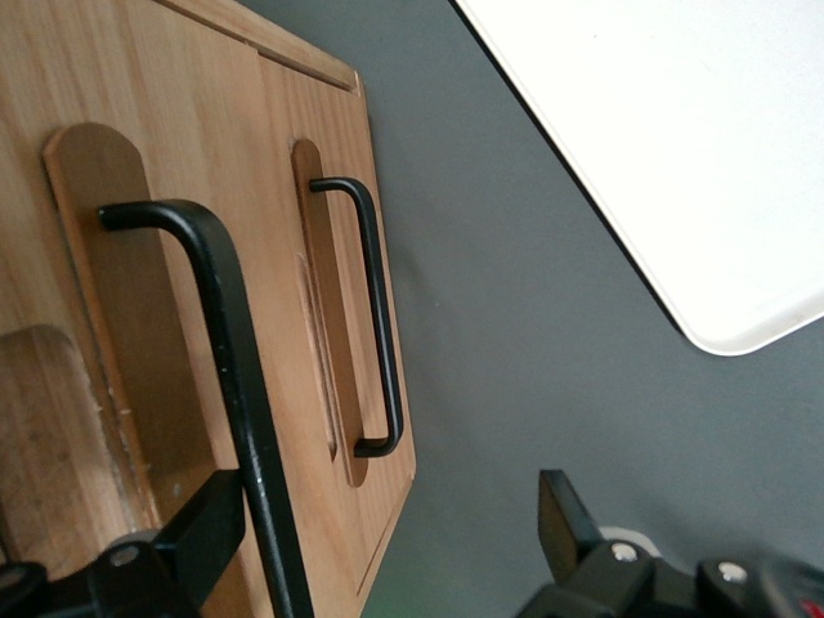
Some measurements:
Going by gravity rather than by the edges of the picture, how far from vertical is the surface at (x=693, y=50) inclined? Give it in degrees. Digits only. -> 89
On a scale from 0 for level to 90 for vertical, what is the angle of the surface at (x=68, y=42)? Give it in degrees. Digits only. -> 88
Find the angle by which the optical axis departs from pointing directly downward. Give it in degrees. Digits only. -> 21
